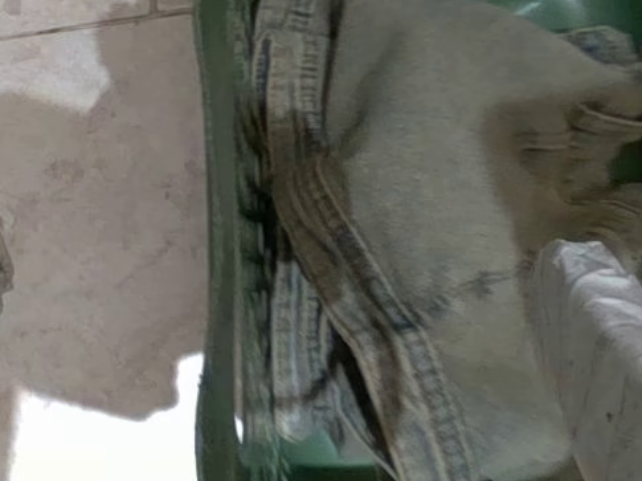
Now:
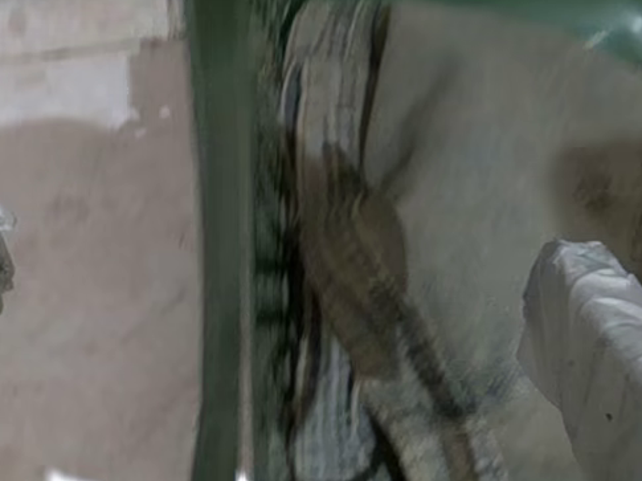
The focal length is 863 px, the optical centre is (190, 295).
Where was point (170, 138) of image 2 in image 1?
[153, 104]
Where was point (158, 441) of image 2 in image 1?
[151, 374]
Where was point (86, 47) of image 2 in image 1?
[76, 23]
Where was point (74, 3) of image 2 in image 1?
out of view
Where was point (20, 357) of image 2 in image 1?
[25, 305]
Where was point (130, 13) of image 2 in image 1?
out of view
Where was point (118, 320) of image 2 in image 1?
[112, 269]
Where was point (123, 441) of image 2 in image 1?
[120, 377]
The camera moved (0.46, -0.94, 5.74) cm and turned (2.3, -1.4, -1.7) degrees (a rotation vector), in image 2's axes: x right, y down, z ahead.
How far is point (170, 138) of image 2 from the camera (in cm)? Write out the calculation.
Match in image 1: (153, 104)
Lens distortion: small
With the camera's turn undone = (153, 104) rotated by (-2.3, 1.4, 1.7) degrees = (179, 139)
Parallax in x = 179 − 170 = 9 px, too small to triangulate
Estimated depth ≈ 48.4 cm
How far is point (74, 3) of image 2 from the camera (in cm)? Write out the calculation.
Match in image 1: out of view, so can't triangulate
Estimated depth ≈ 47.8 cm
